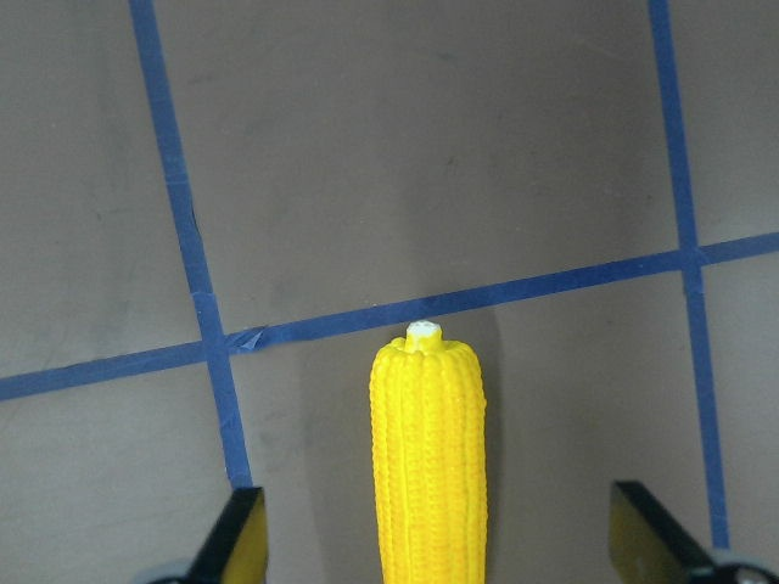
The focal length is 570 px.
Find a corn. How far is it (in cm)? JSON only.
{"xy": [429, 402], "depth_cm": 22.8}
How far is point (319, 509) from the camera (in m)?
0.274
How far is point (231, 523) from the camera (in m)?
0.125
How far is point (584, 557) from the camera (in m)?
0.294
